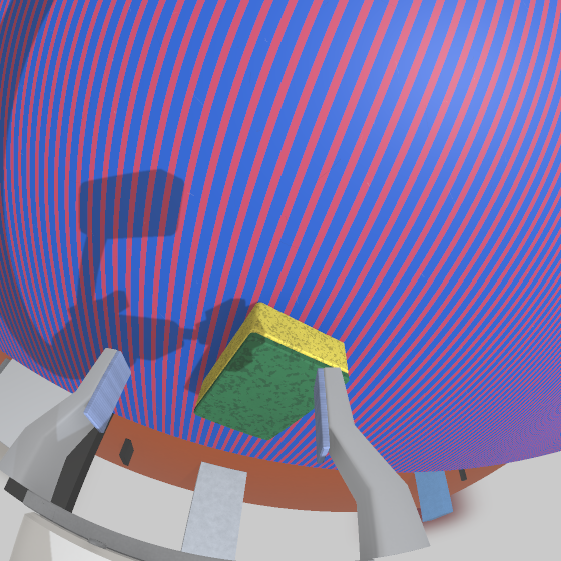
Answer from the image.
Going straight from the sponge at (267,374) to the spot at (135,70) covers 198 millimetres.
The sponge at (267,374) sits 171 millimetres from the camera.
Straight-line distance, the spot at (551,297) to the spot at (247,192): 265 millimetres.
The camera sees the spot at (551,297) at a depth of 167 millimetres.
For the spot at (53,274) versus the spot at (314,4), closer to the camera is the spot at (314,4).
Measured point to point, the spot at (61,271) and the spot at (538,159) are 362 millimetres apart.
The segment joining the spot at (314,4) and the spot at (53,274) has a length of 267 millimetres.
